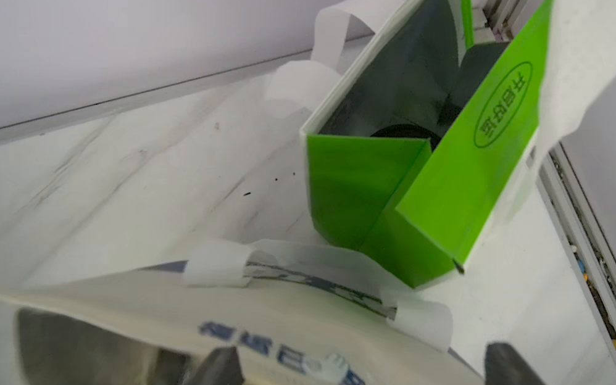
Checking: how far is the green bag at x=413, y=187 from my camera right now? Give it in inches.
6 inches
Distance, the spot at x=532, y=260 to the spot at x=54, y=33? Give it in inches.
19 inches
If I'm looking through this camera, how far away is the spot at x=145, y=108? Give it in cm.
48 centimeters
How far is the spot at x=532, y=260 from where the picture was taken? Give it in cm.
41 centimeters
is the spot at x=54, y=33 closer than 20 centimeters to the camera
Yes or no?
no
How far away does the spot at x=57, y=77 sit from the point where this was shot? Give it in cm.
43 centimeters
